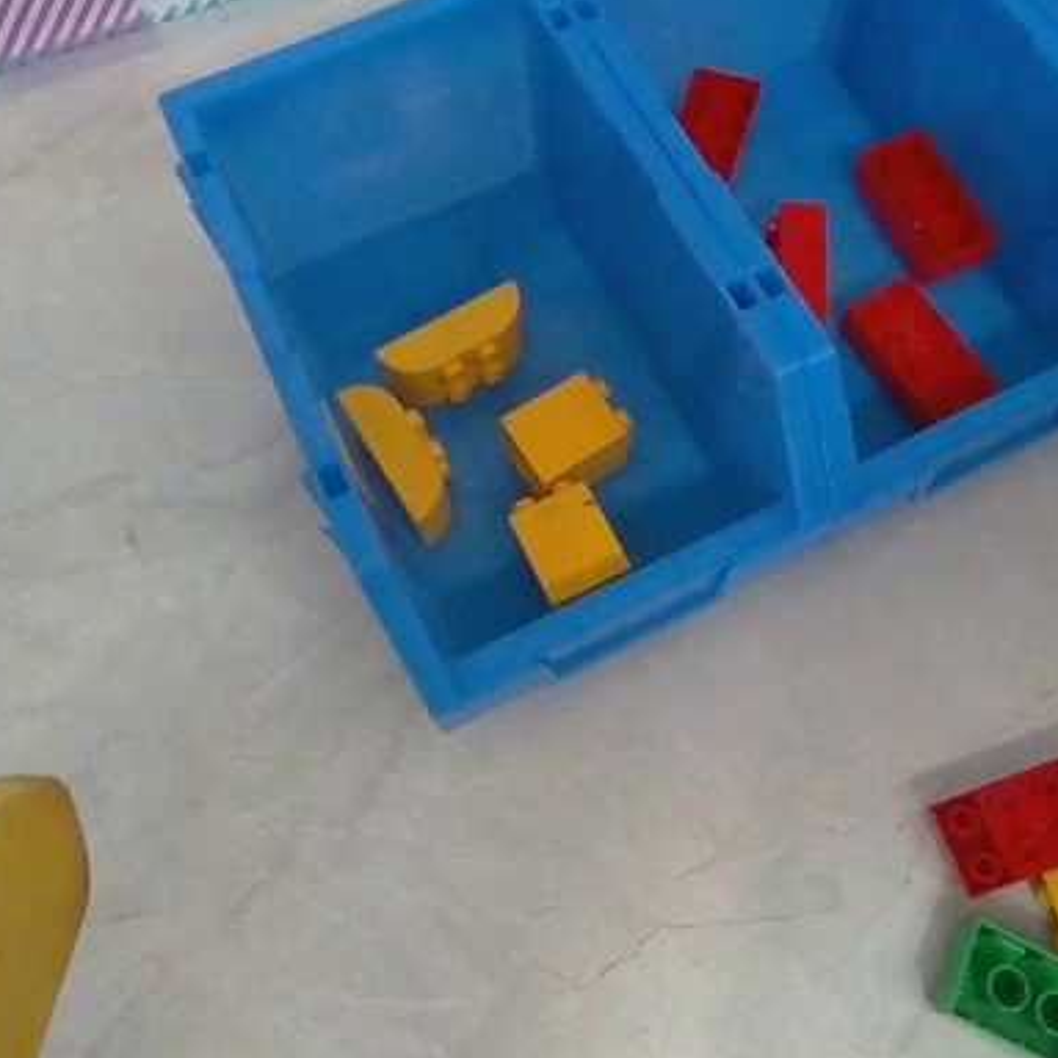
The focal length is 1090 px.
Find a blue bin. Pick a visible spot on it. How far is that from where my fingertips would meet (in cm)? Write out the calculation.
Where the fingertips would meet: pixel (576, 833), depth: about 9.3 cm
Blue bin: pixel (437, 150), depth: about 46.6 cm
Ahead = object depth - fingertip depth = 46.6 - 9.3 = 37.3 cm
Right of the fingertips: about -5.6 cm
Down from the fingertips: about -15.2 cm
Straight-line distance = sqrt(ahead^2 + right^2 + down^2) = sqrt(37.3^2 + (-5.6)^2 + (-15.2)^2) = 40.7 cm
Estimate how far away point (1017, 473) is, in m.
0.438
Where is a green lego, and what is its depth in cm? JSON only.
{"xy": [1020, 993], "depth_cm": 34.4}
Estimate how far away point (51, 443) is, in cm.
46.0
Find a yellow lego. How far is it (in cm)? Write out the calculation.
Location: (567, 435)
Opposite edges: (514, 464), (620, 411)
Size in the image = sqrt((620 - 514)^2 + (464 - 411)^2) = 119 px
True size: about 4.6 cm
Distance = focal length * true size / size in the image = 1090 * 4.6 / 119 = 42.1 cm
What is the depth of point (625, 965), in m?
0.369
